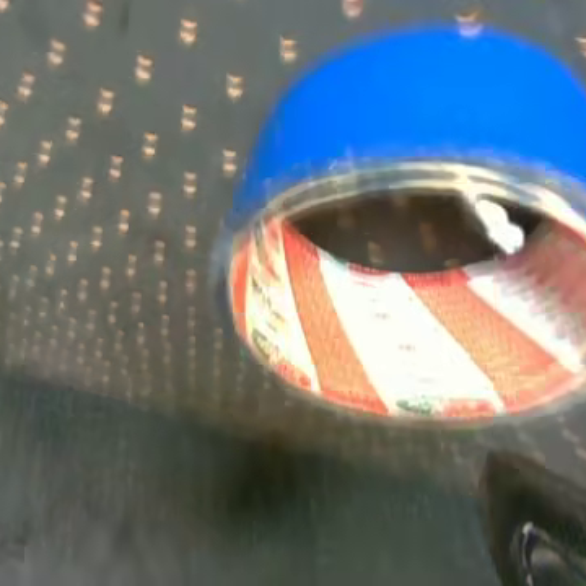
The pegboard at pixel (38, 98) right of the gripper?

no

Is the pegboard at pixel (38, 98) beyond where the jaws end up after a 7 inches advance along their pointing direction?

no

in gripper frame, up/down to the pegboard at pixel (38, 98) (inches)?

2.0 inches up

